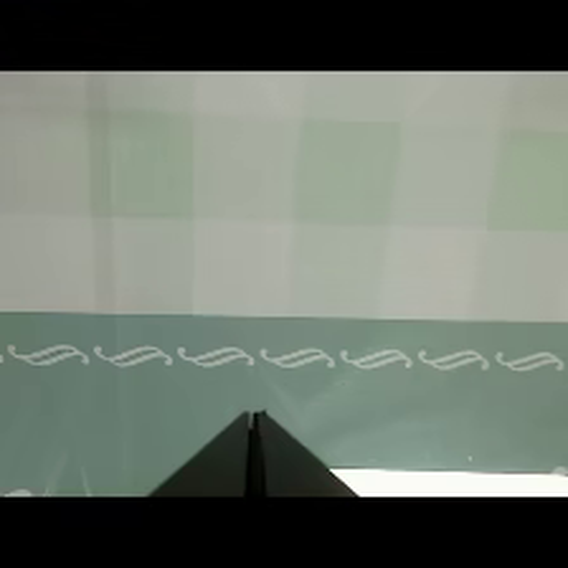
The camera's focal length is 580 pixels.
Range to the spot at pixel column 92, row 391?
278 mm.
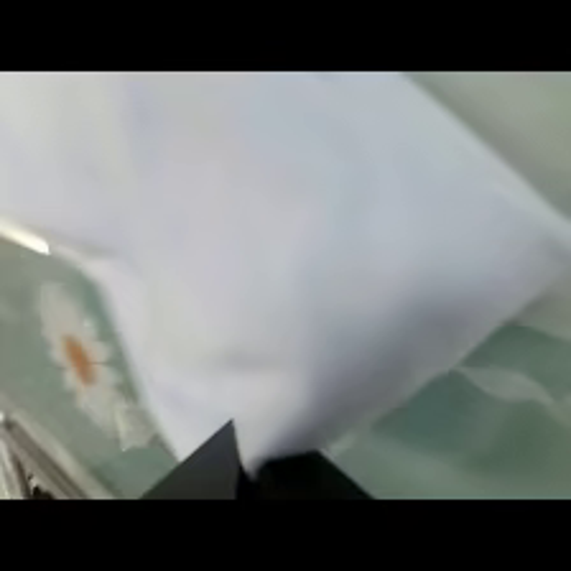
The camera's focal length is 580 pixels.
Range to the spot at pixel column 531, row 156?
142 mm.
